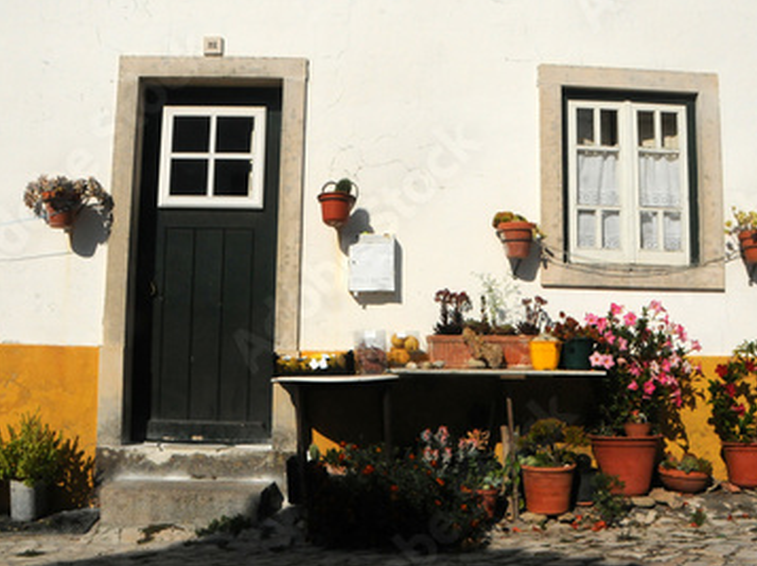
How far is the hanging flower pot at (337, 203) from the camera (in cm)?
542.6
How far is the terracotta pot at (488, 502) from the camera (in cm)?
482.8
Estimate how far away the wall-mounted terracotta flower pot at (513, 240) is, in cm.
546.9
